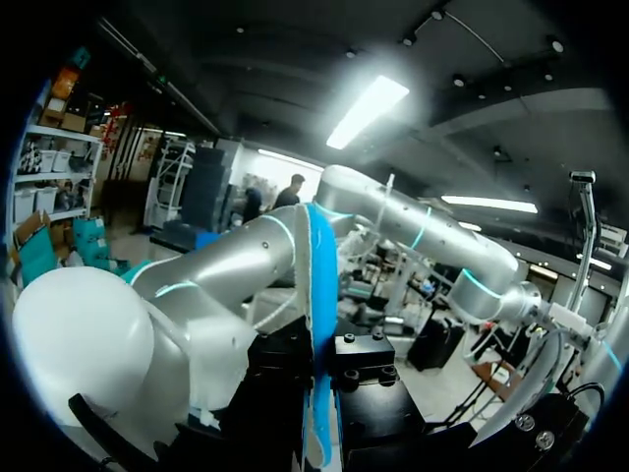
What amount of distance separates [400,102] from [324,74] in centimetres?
105.5

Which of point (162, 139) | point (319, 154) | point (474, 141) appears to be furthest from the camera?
point (319, 154)

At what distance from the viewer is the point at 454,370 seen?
1.777 metres

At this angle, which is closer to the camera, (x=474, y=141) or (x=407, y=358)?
(x=407, y=358)

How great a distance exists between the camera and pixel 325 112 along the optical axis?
3078 mm

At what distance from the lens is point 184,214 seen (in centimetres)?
159.0

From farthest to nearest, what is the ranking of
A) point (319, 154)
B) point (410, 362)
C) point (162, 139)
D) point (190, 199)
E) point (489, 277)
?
point (319, 154)
point (162, 139)
point (410, 362)
point (190, 199)
point (489, 277)

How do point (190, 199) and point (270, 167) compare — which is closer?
point (190, 199)

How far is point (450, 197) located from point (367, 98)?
3354 mm

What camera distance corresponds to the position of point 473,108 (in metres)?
1.354

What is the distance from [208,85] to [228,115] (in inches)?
45.73

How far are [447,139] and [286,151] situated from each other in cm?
347.2

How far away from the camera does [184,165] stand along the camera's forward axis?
311.3 cm

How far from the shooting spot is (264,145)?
14.498 ft

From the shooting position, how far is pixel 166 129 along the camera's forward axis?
3112 mm

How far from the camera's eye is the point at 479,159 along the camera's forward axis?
2.394 meters

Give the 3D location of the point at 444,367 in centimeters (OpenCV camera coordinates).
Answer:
(149.8, 151.2, 182.8)

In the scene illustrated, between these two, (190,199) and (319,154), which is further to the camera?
(319,154)

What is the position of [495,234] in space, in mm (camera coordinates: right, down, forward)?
(5375, -214, 4676)

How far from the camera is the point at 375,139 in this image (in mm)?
3393

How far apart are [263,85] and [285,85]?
0.421 m

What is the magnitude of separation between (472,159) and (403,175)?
2409mm

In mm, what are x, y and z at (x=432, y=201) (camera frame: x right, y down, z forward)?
(2928, -1050, 4771)
